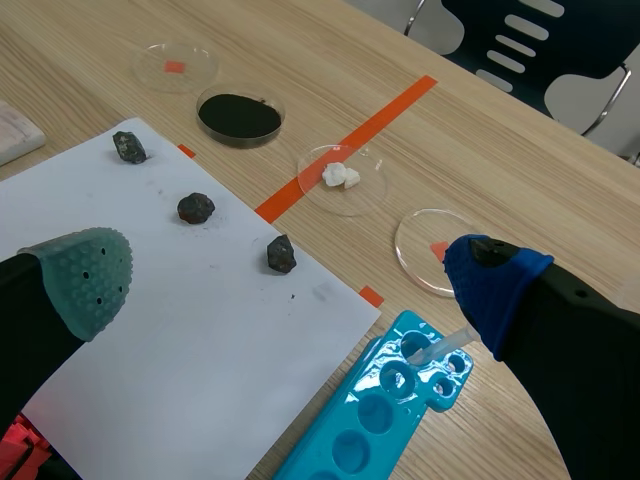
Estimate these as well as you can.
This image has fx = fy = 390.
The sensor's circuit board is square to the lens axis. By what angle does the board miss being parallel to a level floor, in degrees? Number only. 35
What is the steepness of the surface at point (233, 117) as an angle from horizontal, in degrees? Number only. 3
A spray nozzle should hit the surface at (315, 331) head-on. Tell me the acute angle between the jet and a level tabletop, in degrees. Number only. 89
